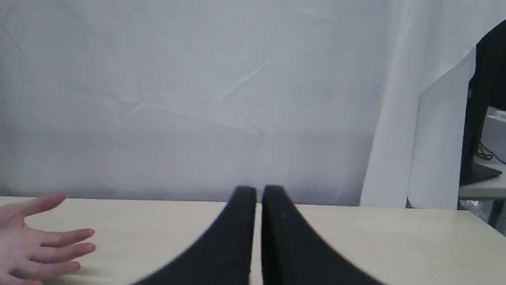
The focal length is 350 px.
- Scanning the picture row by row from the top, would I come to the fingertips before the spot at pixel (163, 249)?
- yes
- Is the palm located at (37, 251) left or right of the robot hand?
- left
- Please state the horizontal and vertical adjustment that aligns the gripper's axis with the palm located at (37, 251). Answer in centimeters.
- left by 26.0 centimeters and down by 21.6 centimeters
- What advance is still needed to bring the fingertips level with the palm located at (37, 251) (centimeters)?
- 23.5 centimeters
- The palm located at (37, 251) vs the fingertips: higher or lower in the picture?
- lower
